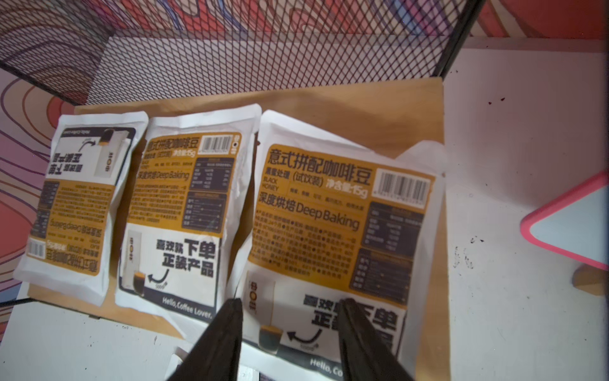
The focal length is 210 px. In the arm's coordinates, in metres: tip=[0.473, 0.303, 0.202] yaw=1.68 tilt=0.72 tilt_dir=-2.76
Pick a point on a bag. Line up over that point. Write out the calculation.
Bag: pixel (64, 262)
Where the gripper would land: (296, 311)
Offset right in the picture ~ -0.163 m
Offset up in the picture ~ 0.015 m
Picture right, in the arm's axes = (cos(yaw), sin(yaw)) = (cos(1.68), sin(1.68)) = (-0.109, 0.994)
Picture up, in the arm's axes = (-sin(yaw), cos(yaw)) = (-0.994, -0.109)
Move = offset right * picture right + offset up * picture up = -0.163 * (-0.109, 0.994) + 0.015 * (-0.994, -0.109) = (0.003, -0.164) m
New position = tip + move = (0.473, 0.303) + (0.003, -0.164) = (0.476, 0.139) m
Distance to move = sqrt(0.003**2 + (-0.164)**2) = 0.164 m
Lined up already (within 0.02 m)? 0.164 >= 0.02, so no
